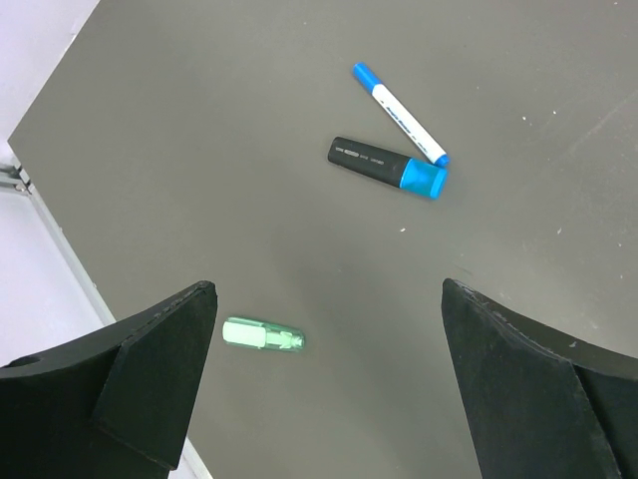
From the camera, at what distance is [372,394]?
346mm

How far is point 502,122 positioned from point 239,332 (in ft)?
0.987

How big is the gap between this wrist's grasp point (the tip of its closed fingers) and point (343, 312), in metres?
0.214

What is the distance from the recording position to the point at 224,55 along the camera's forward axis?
0.413 metres

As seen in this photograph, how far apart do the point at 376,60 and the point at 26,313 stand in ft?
1.597

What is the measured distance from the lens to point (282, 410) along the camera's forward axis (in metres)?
0.378

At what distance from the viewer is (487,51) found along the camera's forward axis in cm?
31.8

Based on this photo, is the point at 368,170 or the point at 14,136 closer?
the point at 368,170

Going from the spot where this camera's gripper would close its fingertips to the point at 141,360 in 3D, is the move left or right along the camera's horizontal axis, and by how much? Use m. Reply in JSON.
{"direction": "left", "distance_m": 0.045}

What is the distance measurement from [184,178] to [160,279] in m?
0.118

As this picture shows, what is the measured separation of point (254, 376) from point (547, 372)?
0.353 metres

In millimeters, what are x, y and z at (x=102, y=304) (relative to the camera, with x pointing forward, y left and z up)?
(483, 278, -81)

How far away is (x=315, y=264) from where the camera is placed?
14.52 inches

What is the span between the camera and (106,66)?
18.87 inches

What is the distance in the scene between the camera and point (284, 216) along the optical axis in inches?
15.03

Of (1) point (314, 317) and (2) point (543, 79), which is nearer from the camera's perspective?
(2) point (543, 79)

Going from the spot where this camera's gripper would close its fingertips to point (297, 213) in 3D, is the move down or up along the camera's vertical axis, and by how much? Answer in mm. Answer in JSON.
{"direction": "up", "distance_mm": 45}

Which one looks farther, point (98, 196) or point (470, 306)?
point (98, 196)

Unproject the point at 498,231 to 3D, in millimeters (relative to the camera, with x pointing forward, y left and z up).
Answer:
(312, -140, 7)

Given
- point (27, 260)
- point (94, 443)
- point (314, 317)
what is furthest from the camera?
point (27, 260)

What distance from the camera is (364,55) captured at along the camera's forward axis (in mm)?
357

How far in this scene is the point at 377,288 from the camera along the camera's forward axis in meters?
0.347

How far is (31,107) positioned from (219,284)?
0.394 metres

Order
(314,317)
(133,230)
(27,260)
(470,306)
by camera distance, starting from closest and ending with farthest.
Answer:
(470,306), (314,317), (133,230), (27,260)

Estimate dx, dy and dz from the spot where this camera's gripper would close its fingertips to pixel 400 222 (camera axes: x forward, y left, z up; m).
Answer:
(0.192, -0.066, 0.035)

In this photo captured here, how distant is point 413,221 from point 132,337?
277 mm

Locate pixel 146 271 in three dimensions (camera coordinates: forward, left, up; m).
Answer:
(0.446, 0.205, -0.036)
